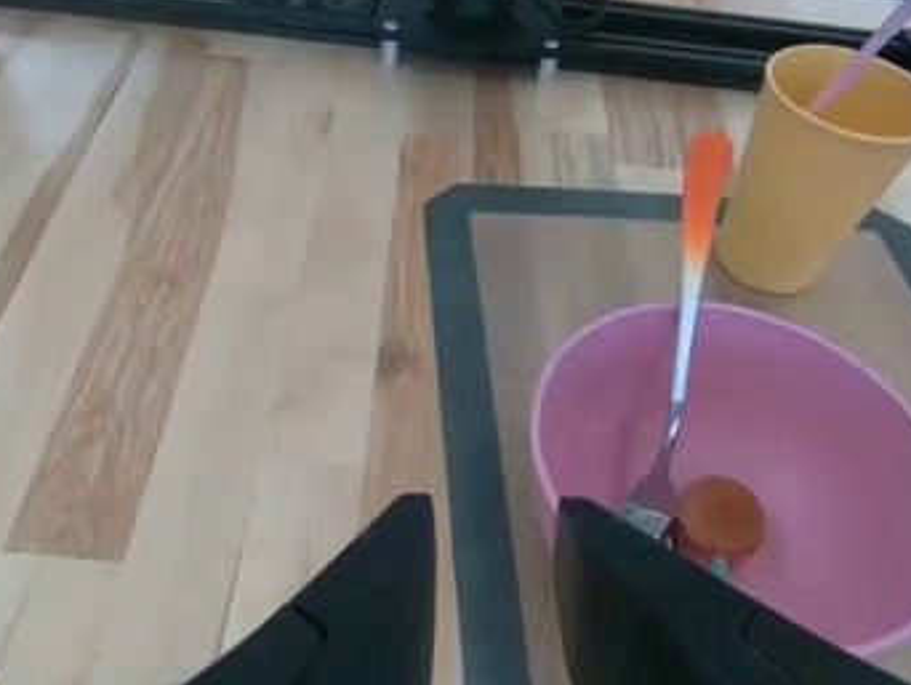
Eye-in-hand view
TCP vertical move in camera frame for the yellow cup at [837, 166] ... up
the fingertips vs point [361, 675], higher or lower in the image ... higher
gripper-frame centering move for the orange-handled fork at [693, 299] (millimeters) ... right: 98, then down: 32
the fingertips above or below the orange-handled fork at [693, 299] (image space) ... below
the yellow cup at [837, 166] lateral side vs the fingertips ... right
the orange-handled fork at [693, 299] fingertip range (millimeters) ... 256
